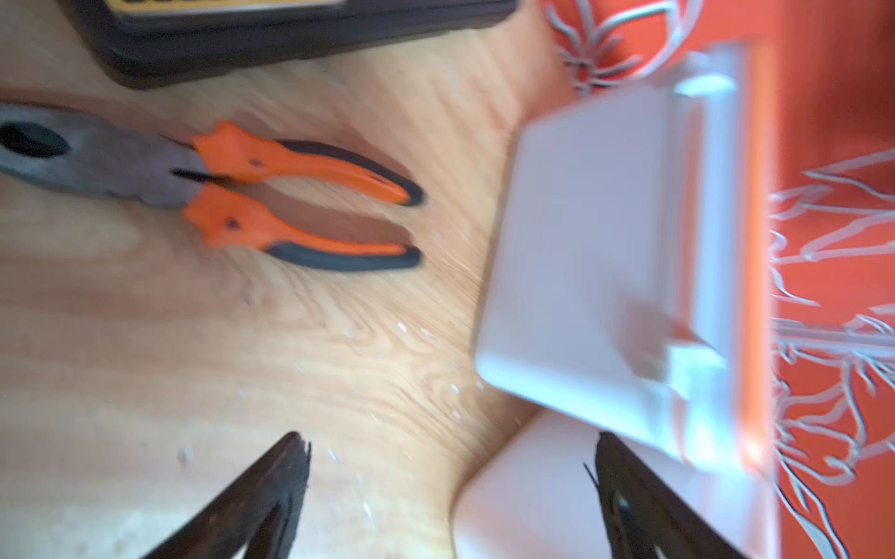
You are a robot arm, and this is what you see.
Query: How far does the hand need to go straight ahead to be even with the long black case at (290, 39)?
Result: About 9.0 cm.
Query: L/R offset to the long black case at (290, 39) from the tips?
Result: Left 6.6 cm.
Query: Which vertical way does the arm shift, in its camera's picture, to aim straight at the long black case at (290, 39)?
Result: Up.
